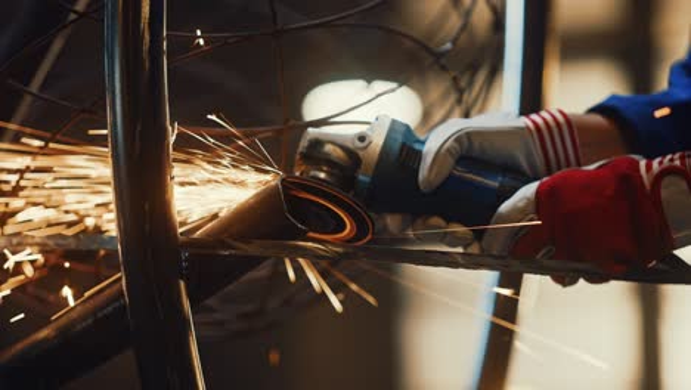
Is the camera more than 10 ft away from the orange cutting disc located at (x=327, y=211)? no
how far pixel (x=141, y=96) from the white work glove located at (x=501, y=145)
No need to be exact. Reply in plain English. The distance from pixel (x=141, y=96) to the white work glove located at (x=501, y=145) is 2 ft.
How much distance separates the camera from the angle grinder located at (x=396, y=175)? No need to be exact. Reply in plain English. Looking through the camera, the angle grinder located at (x=396, y=175) is about 6 ft away.
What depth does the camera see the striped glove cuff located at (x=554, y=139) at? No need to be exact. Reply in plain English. The distance between the lens and the striped glove cuff located at (x=554, y=139) is 6 ft.
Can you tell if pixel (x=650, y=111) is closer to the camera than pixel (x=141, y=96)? no
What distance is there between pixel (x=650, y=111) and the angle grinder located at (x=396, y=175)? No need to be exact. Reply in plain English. Between pixel (x=650, y=111) and the angle grinder located at (x=396, y=175), the distance is 1 ft.
